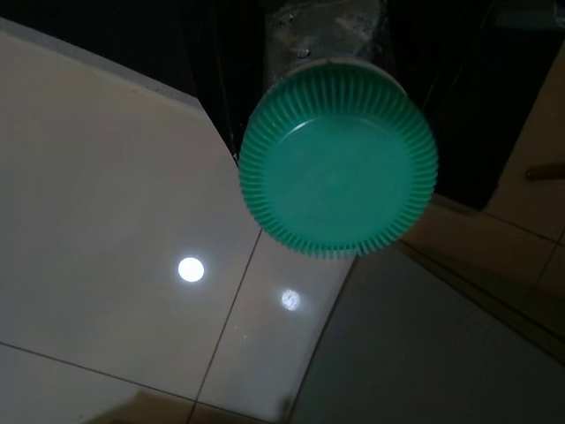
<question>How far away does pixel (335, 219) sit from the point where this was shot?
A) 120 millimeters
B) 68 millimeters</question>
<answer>B)</answer>
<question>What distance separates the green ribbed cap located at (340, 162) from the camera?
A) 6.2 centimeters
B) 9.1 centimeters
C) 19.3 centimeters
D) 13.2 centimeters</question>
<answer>A)</answer>
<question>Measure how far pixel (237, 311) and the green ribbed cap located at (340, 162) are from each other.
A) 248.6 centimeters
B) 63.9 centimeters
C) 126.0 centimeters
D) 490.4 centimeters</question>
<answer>B)</answer>
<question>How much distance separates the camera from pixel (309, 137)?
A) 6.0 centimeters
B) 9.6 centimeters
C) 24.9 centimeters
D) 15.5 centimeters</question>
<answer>A)</answer>
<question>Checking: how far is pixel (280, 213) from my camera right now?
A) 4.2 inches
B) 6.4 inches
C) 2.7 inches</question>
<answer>C)</answer>
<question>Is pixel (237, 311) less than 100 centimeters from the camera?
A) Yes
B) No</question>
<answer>A)</answer>
